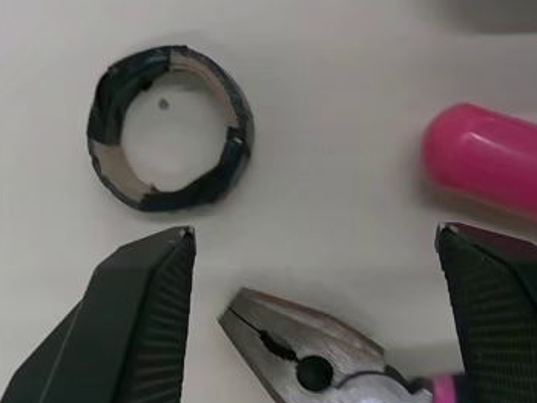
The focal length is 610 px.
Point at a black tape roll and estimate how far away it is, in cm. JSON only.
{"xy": [131, 75], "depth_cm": 16.8}
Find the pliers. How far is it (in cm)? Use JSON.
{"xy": [329, 376], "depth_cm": 15.2}
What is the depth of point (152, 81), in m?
0.17
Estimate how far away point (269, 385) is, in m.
0.16
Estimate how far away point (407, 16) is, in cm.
15.3
